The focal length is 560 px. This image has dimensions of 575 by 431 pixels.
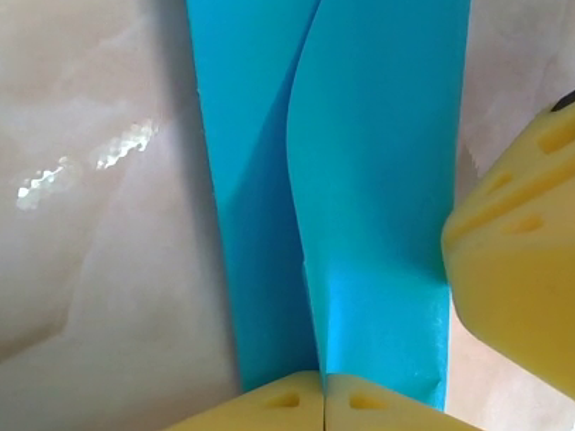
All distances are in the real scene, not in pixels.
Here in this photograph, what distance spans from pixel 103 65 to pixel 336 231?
0.046 meters

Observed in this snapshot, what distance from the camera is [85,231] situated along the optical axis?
76 mm

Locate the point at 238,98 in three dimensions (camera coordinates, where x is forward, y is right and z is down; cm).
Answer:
(8.8, -0.8, -1.9)

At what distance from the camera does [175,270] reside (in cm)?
8.3

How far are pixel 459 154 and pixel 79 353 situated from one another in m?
0.085

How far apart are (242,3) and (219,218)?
0.034 meters

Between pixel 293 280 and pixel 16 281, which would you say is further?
pixel 293 280

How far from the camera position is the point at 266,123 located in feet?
0.297

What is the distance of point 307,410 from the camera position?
0.077 metres

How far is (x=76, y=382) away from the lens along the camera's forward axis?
0.249 feet

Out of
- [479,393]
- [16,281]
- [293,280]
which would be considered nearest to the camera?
[16,281]

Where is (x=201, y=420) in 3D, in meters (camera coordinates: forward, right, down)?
(0.075, -0.011, 0.027)

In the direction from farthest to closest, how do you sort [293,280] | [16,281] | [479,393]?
[479,393]
[293,280]
[16,281]

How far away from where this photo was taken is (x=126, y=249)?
0.079m

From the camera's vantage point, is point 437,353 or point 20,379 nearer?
point 20,379

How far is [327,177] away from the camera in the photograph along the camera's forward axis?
0.317 feet

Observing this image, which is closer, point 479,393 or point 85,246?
point 85,246

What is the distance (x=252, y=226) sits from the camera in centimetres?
9.0

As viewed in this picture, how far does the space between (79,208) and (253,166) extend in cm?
2.7

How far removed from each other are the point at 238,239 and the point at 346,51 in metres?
0.039

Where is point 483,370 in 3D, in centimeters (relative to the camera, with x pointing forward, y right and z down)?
(12.4, 4.4, 3.5)

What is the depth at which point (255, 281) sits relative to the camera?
0.296 ft

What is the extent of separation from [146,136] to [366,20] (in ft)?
0.153
